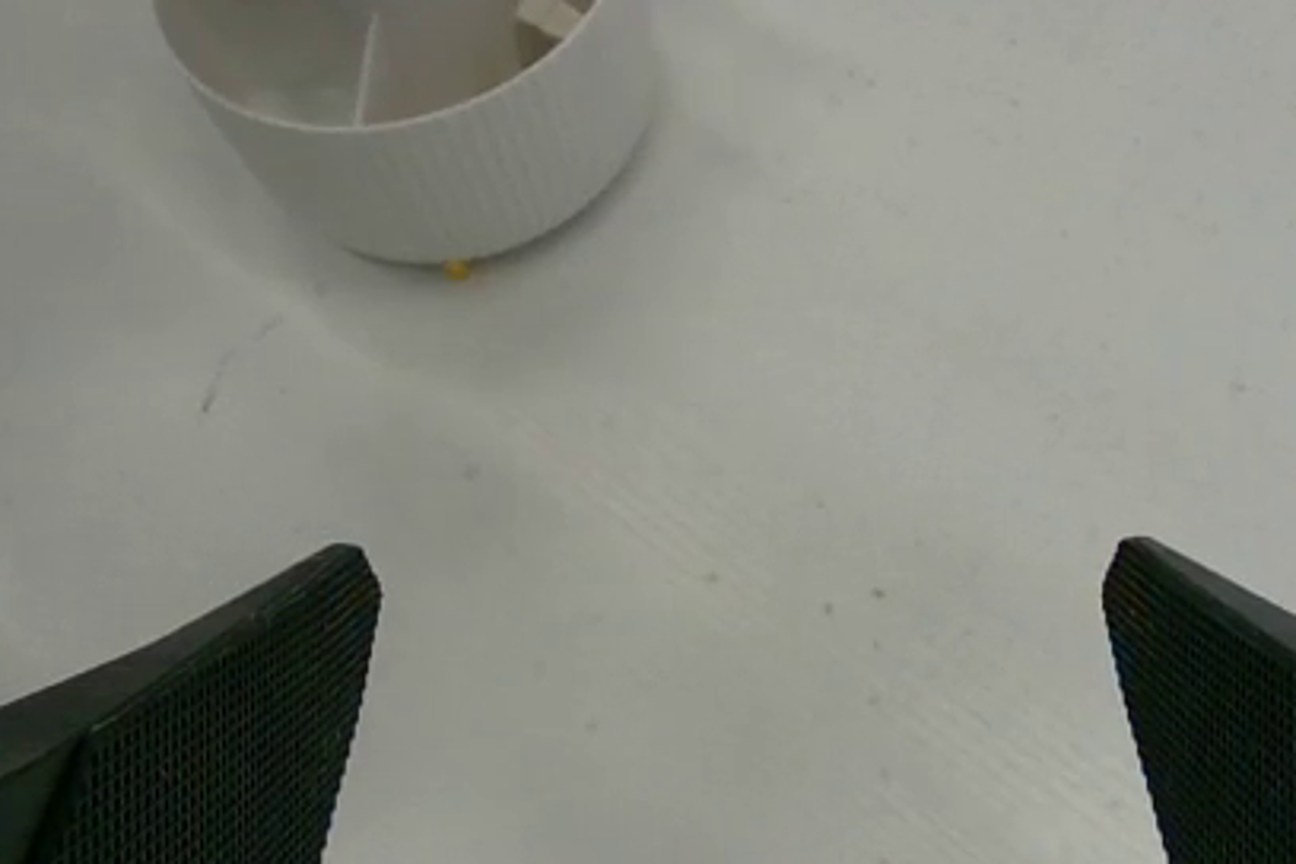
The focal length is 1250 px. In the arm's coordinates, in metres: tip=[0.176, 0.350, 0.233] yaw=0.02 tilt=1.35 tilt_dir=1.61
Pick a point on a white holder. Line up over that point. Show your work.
White holder: pixel (360, 77)
Where the gripper would land: (818, 826)
Offset right in the image ≈ -0.124 m
Offset up in the image ≈ 0.194 m
Image right, in the arm's axes = (cos(yaw), sin(yaw)) = (cos(0.02), sin(0.02)) = (1.000, 0.020)
Image up, in the arm's axes = (-sin(yaw), cos(yaw)) = (-0.020, 1.000)
Move = offset right * image right + offset up * image up = -0.124 * (1.000, 0.020) + 0.194 * (-0.020, 1.000) = (-0.128, 0.192) m
Target = tip + move = (0.176, 0.350) + (-0.128, 0.192) = (0.048, 0.542) m
Length of the move = sqrt((-0.128)^2 + 0.192^2) = 0.231 m
Lined up to begin with (within 0.02 m)? 0.231 >= 0.02, so no
